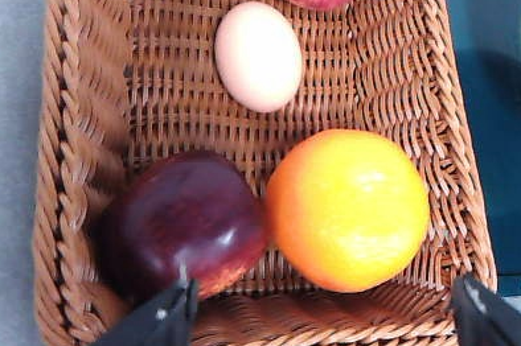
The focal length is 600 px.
### quick check: the egg or the dark purple fruit closer to cam?
the dark purple fruit

### Verify: width of the dark purple fruit > 3 centimeters? Yes or no?
yes

### Give an estimate of the distance between the dark purple fruit at 188,211 and the egg at 255,45. No need to be exact.
10 centimeters

### distance from camera to the wicker basket? No need to be exact.
30 centimeters

### Any idea how wide the egg is? No need to be exact.
4 centimeters

